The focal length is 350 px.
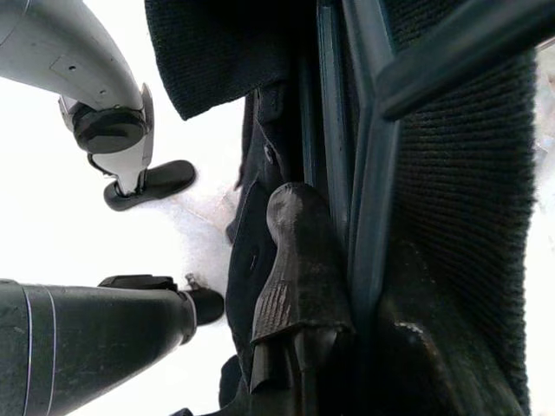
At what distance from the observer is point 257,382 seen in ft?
0.17

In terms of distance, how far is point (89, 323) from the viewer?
21.3 cm

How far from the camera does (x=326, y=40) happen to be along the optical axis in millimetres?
85

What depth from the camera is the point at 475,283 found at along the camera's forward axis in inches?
2.42

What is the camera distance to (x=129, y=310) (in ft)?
0.84

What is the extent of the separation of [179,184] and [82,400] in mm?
514

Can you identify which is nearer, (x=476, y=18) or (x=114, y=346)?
(x=476, y=18)

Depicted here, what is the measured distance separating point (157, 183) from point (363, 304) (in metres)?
0.67

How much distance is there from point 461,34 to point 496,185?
0.087ft

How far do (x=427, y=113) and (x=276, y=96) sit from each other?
0.05 m

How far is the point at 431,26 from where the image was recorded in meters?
0.06

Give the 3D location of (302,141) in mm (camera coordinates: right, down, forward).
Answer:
(8, -21, 115)

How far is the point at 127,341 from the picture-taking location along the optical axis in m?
0.24

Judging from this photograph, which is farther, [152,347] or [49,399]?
[152,347]

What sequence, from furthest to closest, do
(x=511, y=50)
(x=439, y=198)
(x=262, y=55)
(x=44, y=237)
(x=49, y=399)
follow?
1. (x=44, y=237)
2. (x=49, y=399)
3. (x=262, y=55)
4. (x=439, y=198)
5. (x=511, y=50)

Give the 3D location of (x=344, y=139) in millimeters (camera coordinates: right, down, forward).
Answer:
(15, -15, 82)

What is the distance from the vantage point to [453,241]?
65 mm

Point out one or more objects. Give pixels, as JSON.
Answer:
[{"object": "dark plastic hanger", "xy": [369, 147]}]
